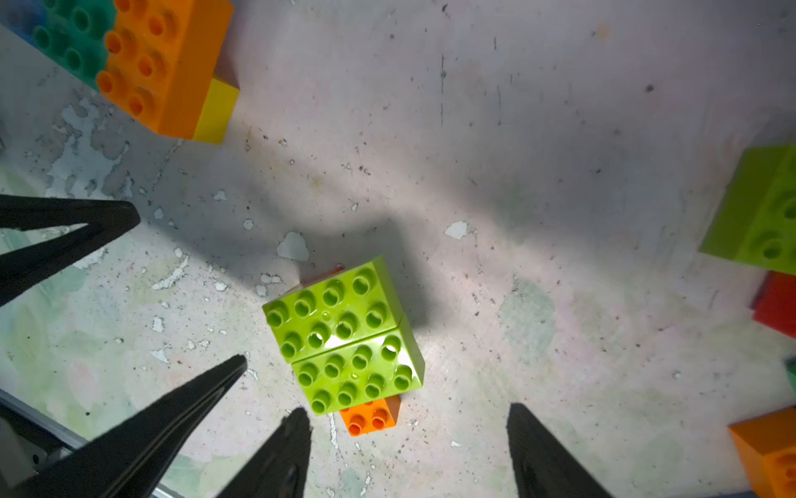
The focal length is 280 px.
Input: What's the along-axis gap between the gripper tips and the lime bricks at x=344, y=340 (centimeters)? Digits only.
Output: 4.2
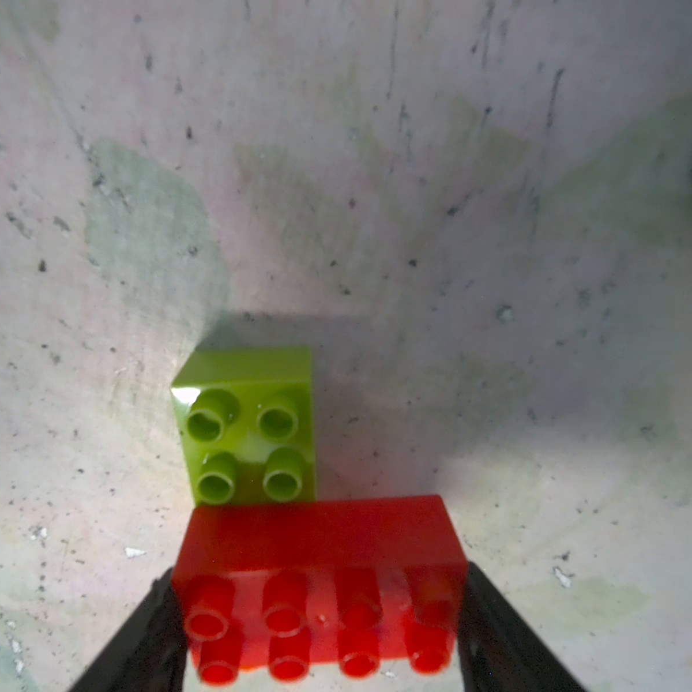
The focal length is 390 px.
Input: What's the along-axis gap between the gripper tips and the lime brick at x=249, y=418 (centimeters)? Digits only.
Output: 0.7
